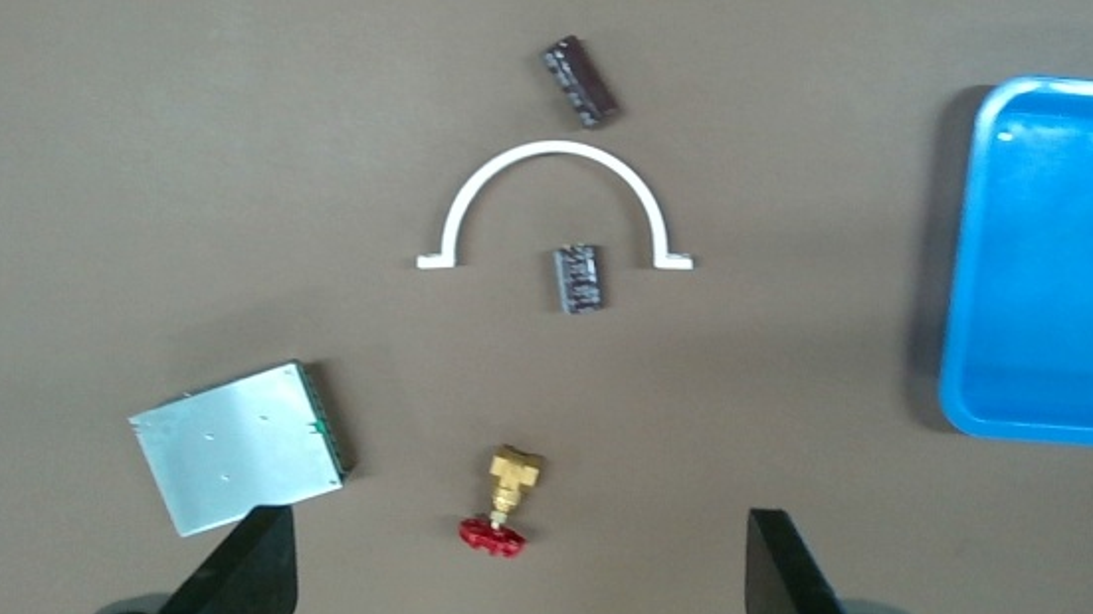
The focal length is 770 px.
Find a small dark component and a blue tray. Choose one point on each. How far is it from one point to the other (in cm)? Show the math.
Small dark component: pixel (569, 62), depth: about 53.7 cm
Blue tray: pixel (1070, 329), depth: about 58.7 cm
Offset across the image: about 43.1 cm
Depth offset = 58.7 - 53.7 = 5.0 cm
Total distance = sqrt(offset across the image^2 + depth offset^2) = sqrt(43.1^2 + 5.0^2) = 43.4 cm
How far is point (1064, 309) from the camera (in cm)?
58.5
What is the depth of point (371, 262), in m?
0.58
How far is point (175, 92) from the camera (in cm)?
56.5
